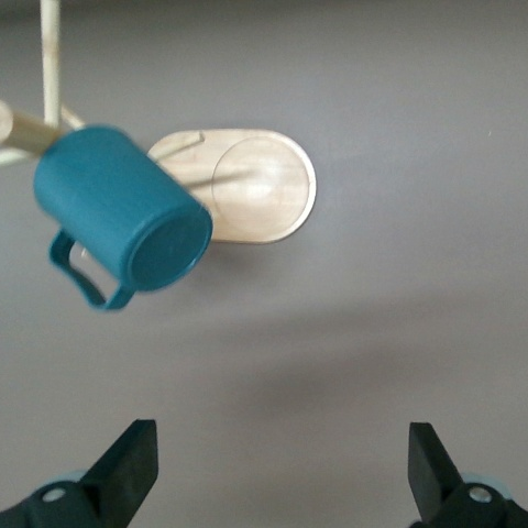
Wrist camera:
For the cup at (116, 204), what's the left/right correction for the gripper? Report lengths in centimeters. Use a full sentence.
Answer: Relative to the jaws, the side-to-side position of the cup at (116, 204) is 11.0 centimetres left.
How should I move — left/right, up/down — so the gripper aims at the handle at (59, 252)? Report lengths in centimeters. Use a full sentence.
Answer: Before approaching the handle at (59, 252), the arm must first move 17.2 centimetres left and 6.1 centimetres up.
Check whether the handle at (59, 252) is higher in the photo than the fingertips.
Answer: Yes.
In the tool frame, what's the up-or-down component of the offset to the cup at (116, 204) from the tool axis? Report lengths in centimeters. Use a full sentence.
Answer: In the tool frame, the up-or-down offset from the tool line to the cup at (116, 204) is 9.3 centimetres up.
